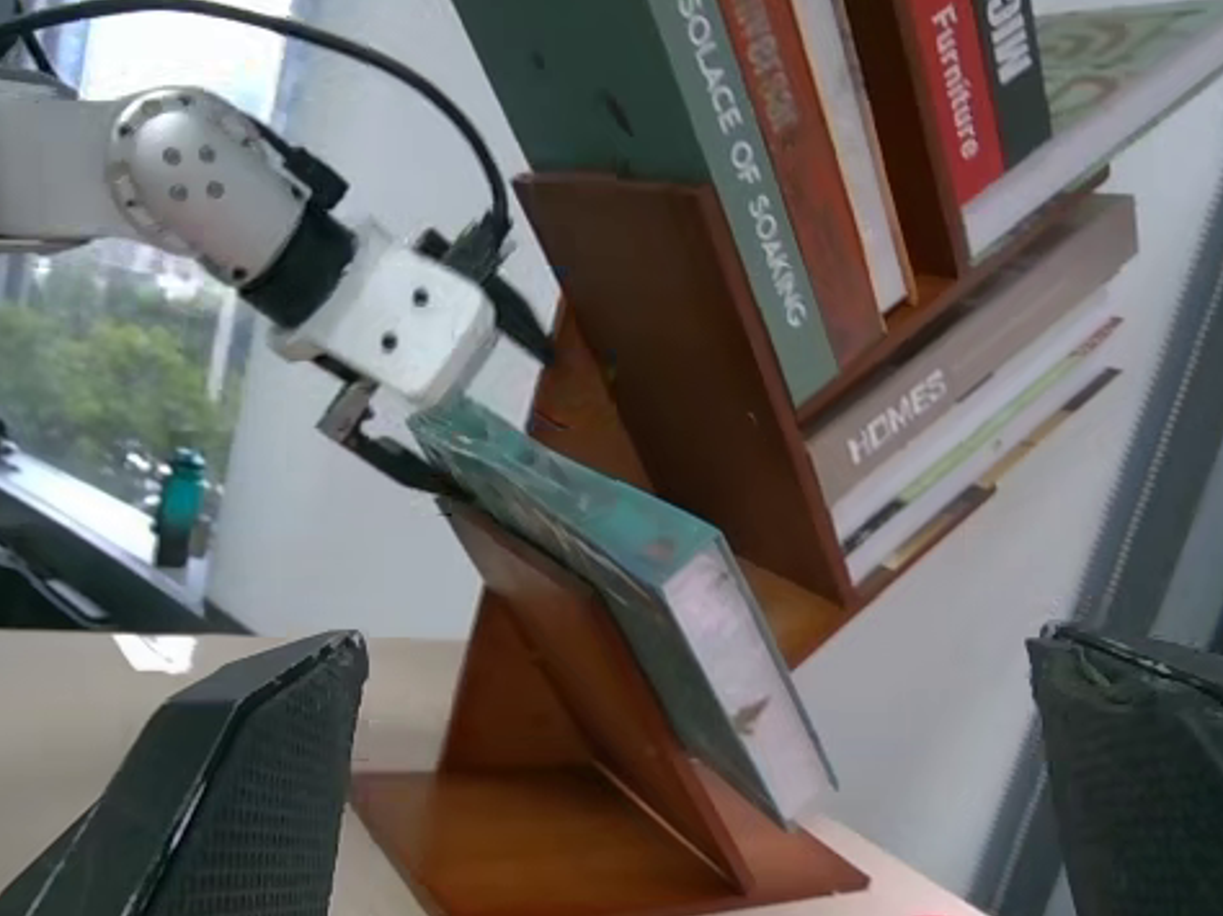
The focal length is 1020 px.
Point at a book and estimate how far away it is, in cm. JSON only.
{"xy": [664, 574], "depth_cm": 37.9}
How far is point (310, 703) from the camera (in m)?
0.087
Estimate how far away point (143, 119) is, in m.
0.345
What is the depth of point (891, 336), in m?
0.460
